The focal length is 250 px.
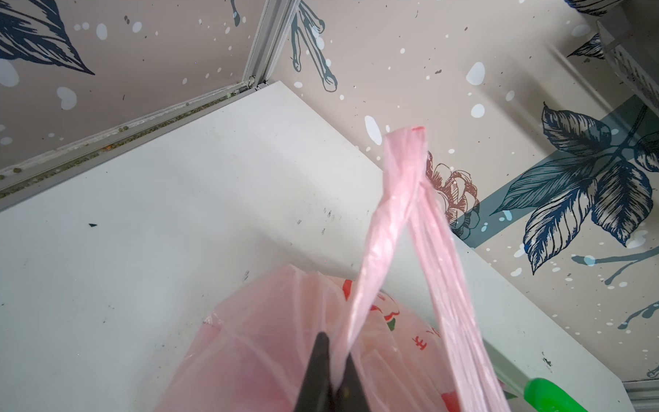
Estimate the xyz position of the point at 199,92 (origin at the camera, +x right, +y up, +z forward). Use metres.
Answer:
(-0.237, 0.193, 0.443)

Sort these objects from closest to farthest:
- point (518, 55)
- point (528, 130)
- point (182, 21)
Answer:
point (182, 21) < point (518, 55) < point (528, 130)

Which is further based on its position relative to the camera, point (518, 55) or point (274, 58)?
point (274, 58)

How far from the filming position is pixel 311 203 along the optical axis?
0.390 m

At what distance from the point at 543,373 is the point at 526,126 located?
1.461 feet

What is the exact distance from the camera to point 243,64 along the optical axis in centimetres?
50.6

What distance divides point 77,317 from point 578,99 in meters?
0.689

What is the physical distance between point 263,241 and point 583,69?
1.783 ft

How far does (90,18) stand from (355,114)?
419 mm

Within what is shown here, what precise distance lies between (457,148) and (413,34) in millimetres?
221

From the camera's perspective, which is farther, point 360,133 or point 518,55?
point 360,133

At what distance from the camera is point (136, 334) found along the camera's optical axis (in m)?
0.203

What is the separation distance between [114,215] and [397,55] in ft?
1.580

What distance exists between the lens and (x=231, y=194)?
1.051 feet

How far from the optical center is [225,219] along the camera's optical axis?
29.8 cm

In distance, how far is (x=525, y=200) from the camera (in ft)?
1.704

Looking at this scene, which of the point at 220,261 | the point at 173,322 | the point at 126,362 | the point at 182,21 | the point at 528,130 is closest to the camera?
the point at 126,362

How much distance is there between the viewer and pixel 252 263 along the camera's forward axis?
0.943 feet

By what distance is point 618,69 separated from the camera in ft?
0.874

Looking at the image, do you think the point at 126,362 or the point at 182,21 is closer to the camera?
the point at 126,362

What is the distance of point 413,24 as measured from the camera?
0.422 m

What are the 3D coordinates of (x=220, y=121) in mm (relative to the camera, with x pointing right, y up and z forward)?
(-168, 122, 378)

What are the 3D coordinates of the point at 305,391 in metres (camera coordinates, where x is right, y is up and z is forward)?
(-0.006, -0.047, 0.067)
